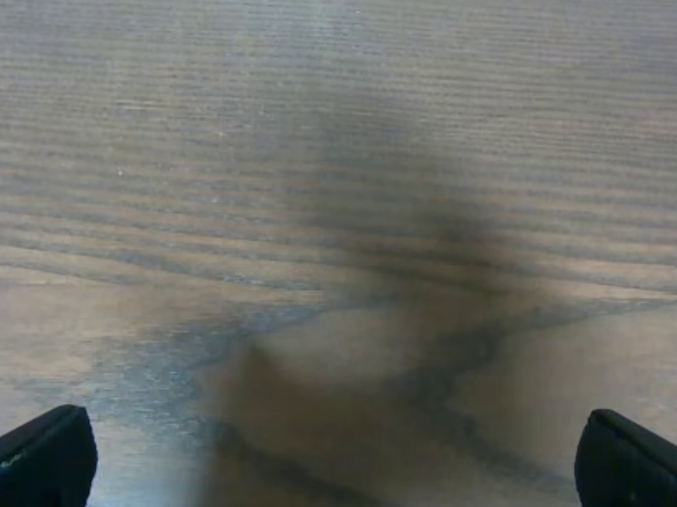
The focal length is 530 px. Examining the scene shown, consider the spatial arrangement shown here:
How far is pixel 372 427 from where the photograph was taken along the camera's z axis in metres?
0.173

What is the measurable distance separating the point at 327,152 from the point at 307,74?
0.133ft

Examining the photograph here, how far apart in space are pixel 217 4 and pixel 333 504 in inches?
8.48

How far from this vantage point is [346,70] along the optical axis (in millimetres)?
229

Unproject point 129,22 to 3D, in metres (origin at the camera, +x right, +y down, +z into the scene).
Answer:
(-0.095, -0.105, 0.237)

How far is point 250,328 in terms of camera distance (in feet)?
0.605

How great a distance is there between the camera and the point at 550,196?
20.8 centimetres

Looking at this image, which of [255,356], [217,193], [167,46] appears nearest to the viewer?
[255,356]

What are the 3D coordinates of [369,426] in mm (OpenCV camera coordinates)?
(10, 56, 173)

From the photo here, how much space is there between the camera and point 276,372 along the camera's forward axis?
17.9 cm

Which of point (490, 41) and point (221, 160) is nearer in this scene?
point (221, 160)

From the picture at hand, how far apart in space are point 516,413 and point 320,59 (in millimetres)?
163

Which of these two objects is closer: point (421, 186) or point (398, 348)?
point (398, 348)

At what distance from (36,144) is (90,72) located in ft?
0.131

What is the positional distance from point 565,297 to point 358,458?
3.68 inches

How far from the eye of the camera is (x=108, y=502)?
0.162m

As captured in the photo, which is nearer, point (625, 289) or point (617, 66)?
point (625, 289)

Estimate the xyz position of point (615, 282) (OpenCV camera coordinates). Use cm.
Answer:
(10.2, 1.1, 19.5)

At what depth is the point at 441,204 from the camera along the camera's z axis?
205 millimetres

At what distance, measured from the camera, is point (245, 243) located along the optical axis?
19.7 centimetres

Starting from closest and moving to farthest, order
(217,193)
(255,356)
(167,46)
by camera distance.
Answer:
(255,356)
(217,193)
(167,46)

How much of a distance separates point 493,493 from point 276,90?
17.3cm

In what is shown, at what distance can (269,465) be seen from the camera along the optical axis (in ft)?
0.551
